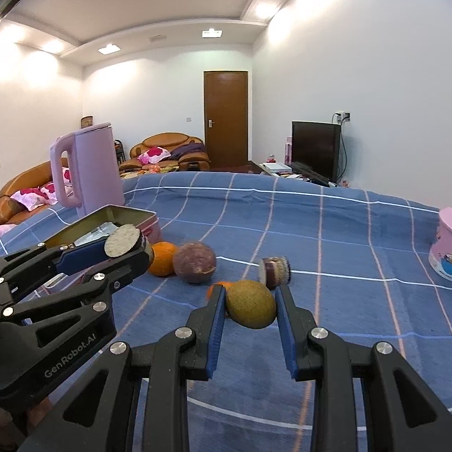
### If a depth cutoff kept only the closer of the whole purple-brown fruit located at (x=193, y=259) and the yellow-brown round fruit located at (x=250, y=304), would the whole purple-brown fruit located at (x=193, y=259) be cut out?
Yes

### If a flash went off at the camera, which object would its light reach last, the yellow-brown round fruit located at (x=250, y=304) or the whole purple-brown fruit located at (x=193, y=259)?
The whole purple-brown fruit

